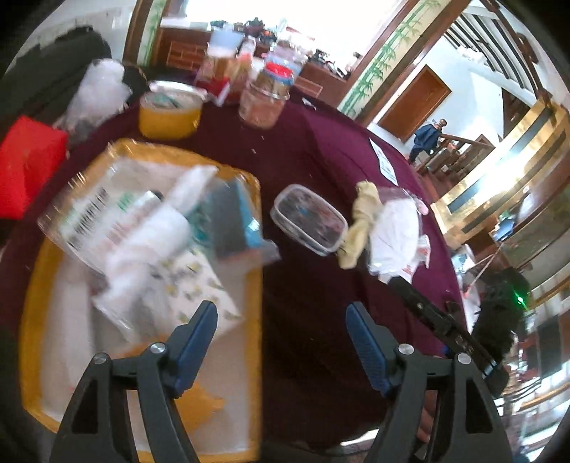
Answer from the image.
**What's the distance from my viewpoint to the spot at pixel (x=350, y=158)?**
Approximately 510 mm.

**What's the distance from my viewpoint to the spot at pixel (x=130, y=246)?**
Approximately 130 mm.

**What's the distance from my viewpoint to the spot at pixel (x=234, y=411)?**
Approximately 141 mm.

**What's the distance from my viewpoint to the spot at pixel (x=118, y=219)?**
Approximately 152 mm.

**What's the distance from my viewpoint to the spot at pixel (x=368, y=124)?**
Approximately 1218 mm.

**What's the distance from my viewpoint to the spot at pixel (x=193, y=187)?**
Approximately 202 mm.

